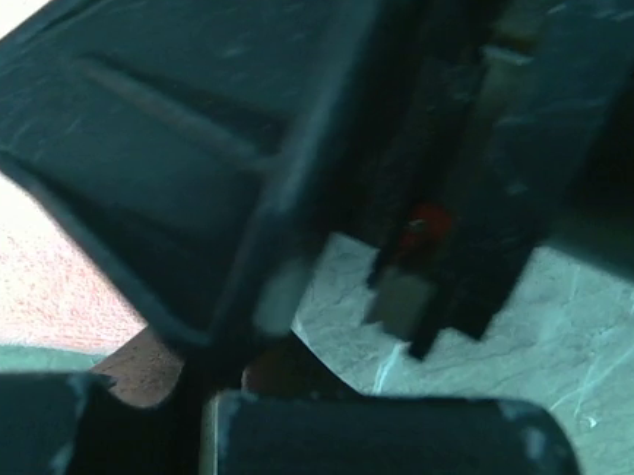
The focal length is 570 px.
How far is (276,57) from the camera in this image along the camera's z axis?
72 mm

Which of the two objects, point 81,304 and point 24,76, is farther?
point 81,304

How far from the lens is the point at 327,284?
19.4 cm

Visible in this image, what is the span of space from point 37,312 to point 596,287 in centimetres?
19.1

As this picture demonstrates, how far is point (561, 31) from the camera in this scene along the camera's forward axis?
0.07 meters

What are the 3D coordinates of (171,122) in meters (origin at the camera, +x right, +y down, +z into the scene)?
(-0.020, -0.016, 0.078)

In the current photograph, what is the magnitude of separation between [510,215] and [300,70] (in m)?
0.03

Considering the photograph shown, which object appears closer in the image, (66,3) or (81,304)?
(66,3)

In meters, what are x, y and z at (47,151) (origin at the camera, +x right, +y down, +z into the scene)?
(-0.043, -0.014, 0.086)

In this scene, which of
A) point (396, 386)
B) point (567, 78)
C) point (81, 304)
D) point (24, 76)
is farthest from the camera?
point (396, 386)

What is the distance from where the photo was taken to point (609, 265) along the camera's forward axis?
9.2 cm

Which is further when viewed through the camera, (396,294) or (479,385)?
(479,385)

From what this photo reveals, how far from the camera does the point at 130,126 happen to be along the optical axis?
81 mm

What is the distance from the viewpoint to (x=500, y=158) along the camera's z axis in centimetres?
7.0

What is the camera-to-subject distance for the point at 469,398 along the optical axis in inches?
1.37

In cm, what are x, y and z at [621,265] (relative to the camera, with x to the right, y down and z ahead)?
(4.5, 0.4, 9.1)

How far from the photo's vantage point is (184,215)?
0.08 m

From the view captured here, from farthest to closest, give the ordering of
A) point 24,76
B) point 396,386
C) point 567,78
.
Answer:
point 396,386 > point 24,76 > point 567,78

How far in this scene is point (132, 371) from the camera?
0.257 ft

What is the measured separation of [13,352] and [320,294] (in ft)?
0.36

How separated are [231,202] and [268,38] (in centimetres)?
2.2
